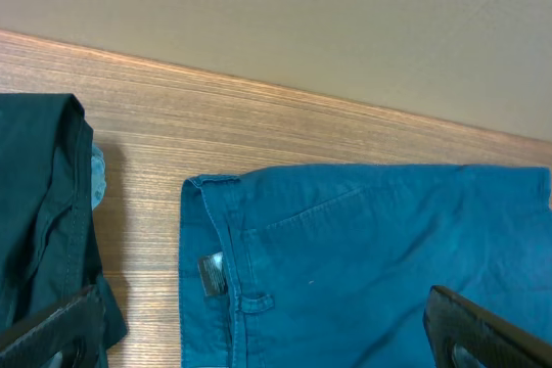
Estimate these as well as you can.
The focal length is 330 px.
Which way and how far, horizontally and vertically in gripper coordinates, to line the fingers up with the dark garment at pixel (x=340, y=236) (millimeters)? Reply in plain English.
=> The in-plane displacement from the gripper axis to the dark garment at pixel (x=340, y=236) amounts to 77 mm to the right and 129 mm down.
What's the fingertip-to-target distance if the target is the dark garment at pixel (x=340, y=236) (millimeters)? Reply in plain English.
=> Measured at the fingertips, my distance to the dark garment at pixel (x=340, y=236) is 263 mm.
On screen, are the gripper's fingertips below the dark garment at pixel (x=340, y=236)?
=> Yes.
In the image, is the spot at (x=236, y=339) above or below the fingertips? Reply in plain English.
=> In the image, the spot at (x=236, y=339) is below the fingertips.
